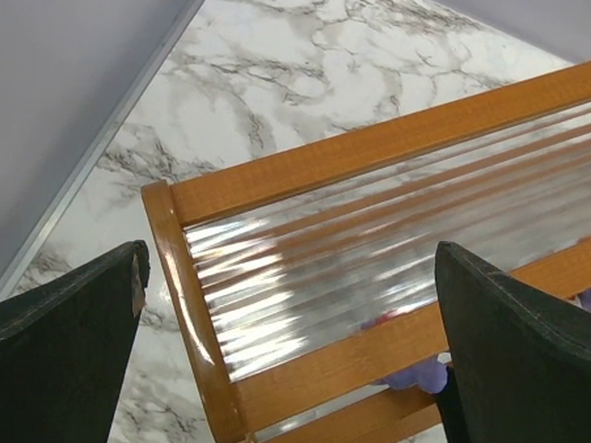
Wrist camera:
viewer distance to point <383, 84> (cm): 58.3
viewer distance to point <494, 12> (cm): 60.8
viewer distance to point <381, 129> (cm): 23.8
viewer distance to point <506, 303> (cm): 9.7
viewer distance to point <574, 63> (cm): 62.3
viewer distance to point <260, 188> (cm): 22.3
